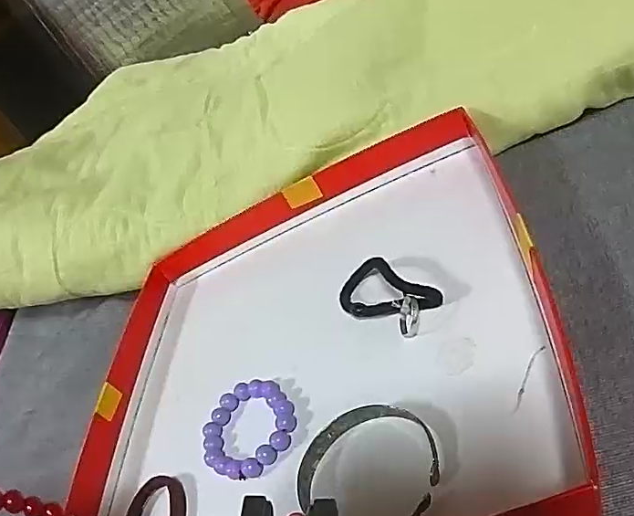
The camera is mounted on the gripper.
Depth to the folded green cloth located at (x=319, y=85), please. Reply in plain English.
It's roughly 0.412 m from the lens.
Does the red box located at (x=568, y=367) or the spot at (x=27, y=386) sit farther from the camera? Reply in plain English.
Probably the spot at (x=27, y=386).
Report the depth value at the spot at (x=620, y=201). Reply in plain English.
It's 0.268 m away.
